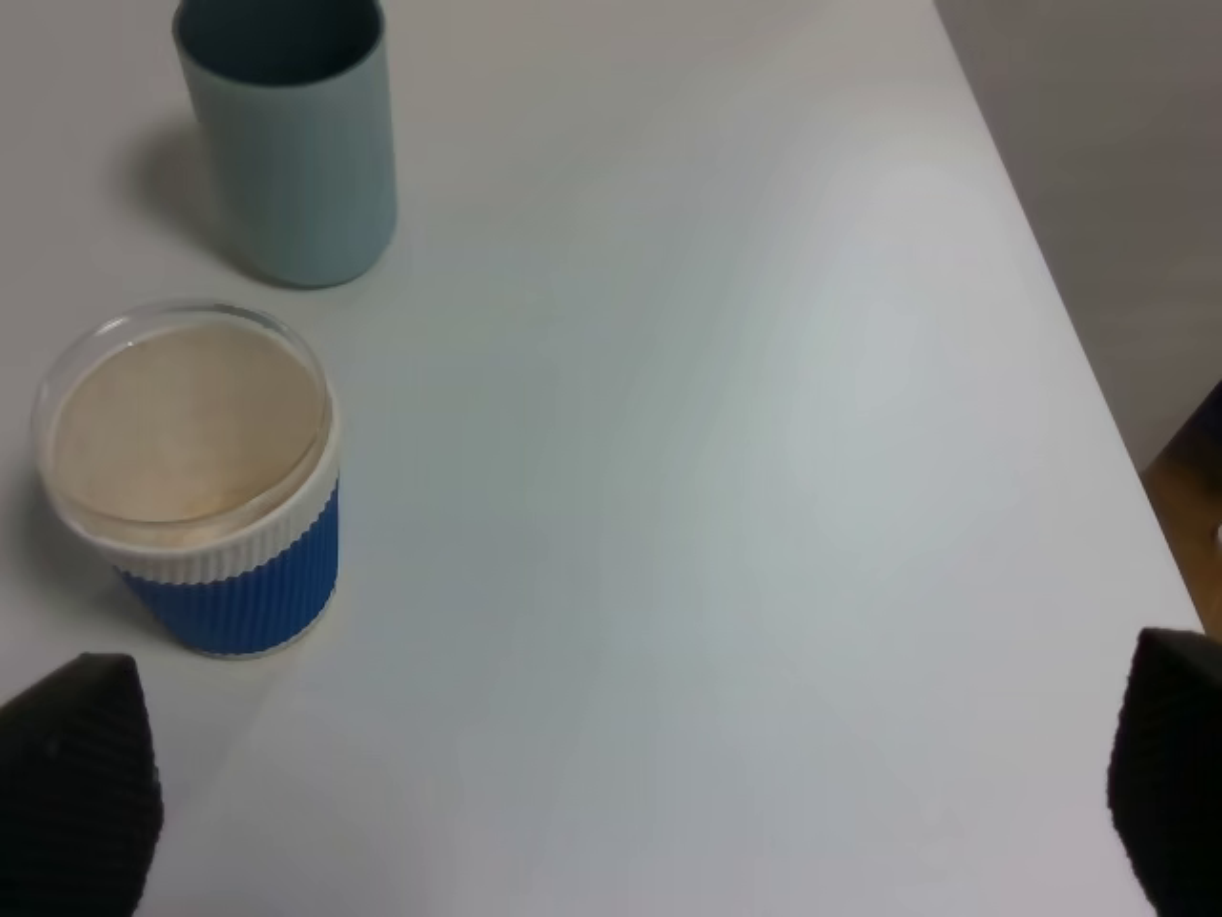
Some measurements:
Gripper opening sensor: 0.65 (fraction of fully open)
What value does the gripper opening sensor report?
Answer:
The gripper opening sensor reports 0.65 of fully open.
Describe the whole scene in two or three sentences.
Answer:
Two cups stand on the left side of a smooth white tabletop, one a plain grey-blue tumbler and the other white with a ribbed blue band and a clear rim. The rest of the tabletop is empty. Dark gripper fingers show at the lower left and lower right edges.
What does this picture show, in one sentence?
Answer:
It shows a mostly bare white table with two cups on its left side, seen from between the dark fingers of a gripper.
real length of the blue-banded white cup at (197, 488)?
Answer:
10.0 cm
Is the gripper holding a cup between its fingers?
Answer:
No, the gripper is not holding a cup.
